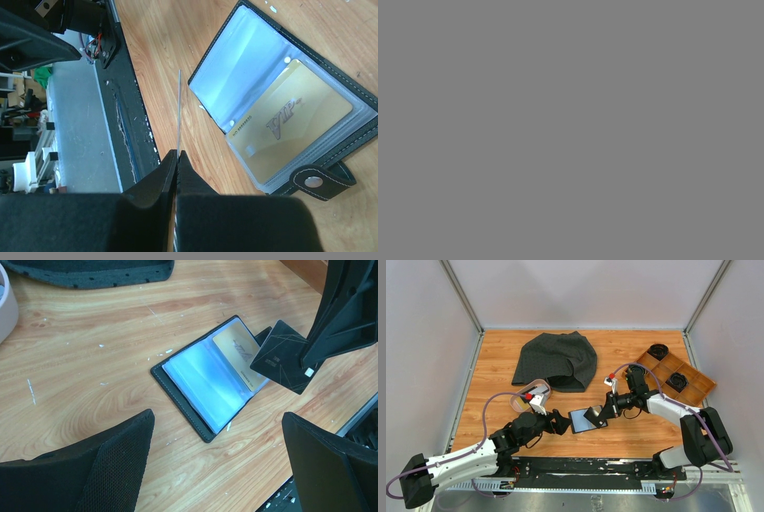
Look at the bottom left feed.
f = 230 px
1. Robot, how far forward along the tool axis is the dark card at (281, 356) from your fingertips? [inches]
Still 3.7 in.
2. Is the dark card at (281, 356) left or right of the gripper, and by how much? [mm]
62 mm right.
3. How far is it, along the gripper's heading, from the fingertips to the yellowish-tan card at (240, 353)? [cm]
14.3 cm along the approach axis.
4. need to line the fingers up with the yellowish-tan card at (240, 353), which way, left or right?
From what I can see, right.
